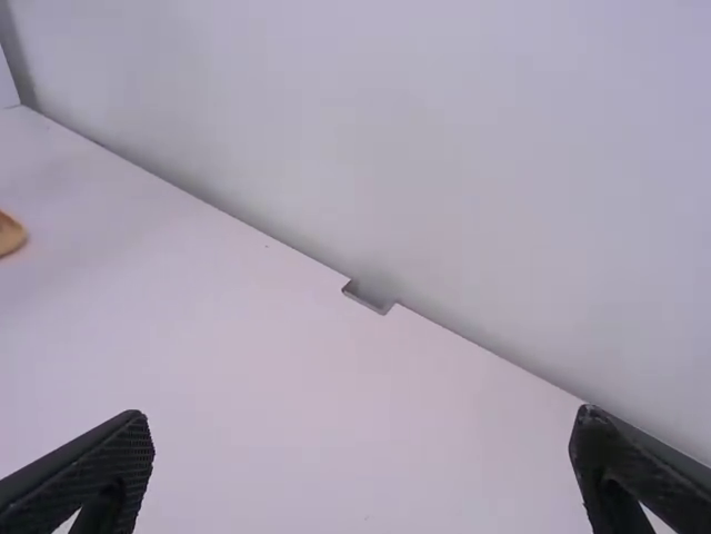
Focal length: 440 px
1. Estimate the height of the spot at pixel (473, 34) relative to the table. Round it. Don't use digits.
Twelve inches.
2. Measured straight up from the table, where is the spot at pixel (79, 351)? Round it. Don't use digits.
Zero inches.
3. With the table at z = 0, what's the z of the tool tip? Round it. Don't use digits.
Eleven inches.
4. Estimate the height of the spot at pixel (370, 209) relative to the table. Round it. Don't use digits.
Four inches.
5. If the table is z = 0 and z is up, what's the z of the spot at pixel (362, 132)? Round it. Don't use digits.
Seven inches.
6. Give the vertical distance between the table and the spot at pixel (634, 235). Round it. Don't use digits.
Seven inches.
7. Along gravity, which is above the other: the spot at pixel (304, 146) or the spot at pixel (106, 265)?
The spot at pixel (304, 146).
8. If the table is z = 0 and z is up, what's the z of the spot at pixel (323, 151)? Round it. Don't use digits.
Five inches.
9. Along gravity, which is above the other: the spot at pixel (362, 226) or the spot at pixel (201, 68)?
The spot at pixel (201, 68).
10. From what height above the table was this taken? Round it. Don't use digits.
Fourteen inches.
